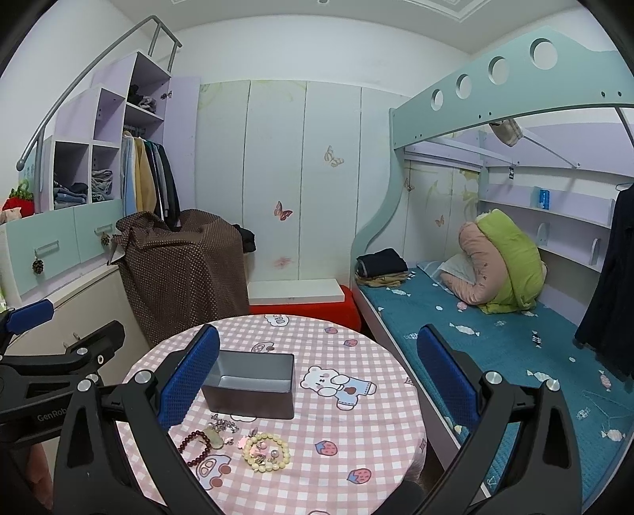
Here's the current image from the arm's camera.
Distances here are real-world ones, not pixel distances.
**If I drew a straight line from the spot at (291, 188) to the spot at (487, 102), how long would it be?**
128 cm

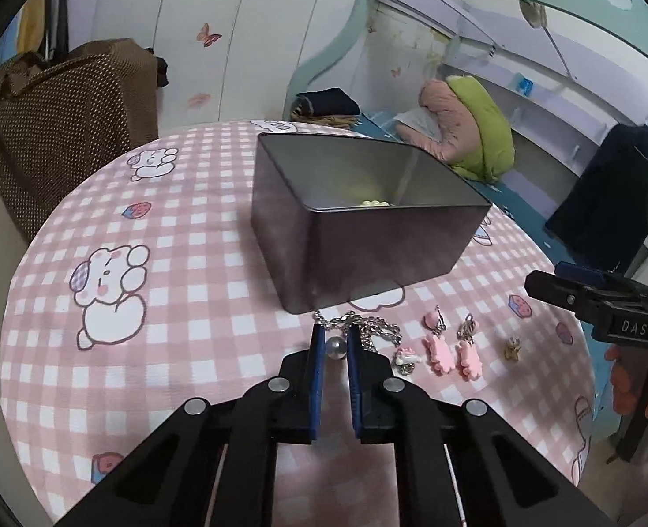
**If I drew a straight line from the spot at (359, 259) to the spot at (517, 233), how long would it be?**
30 cm

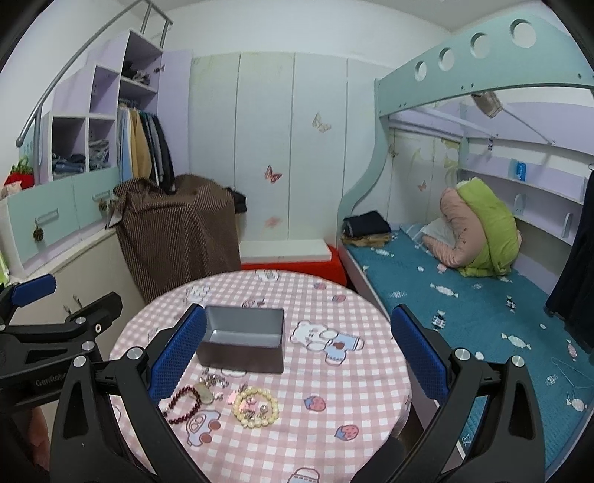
**If I drew a straight line from the spot at (306, 227) to the spot at (480, 178), how long would it be?**
151 cm

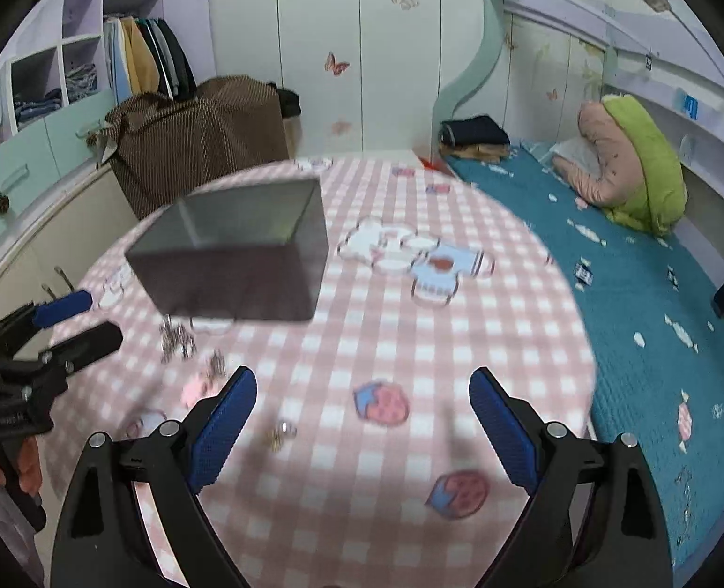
**If I drew a straight line from the spot at (332, 261) to the spot at (573, 107), how long would it be?**
189 cm

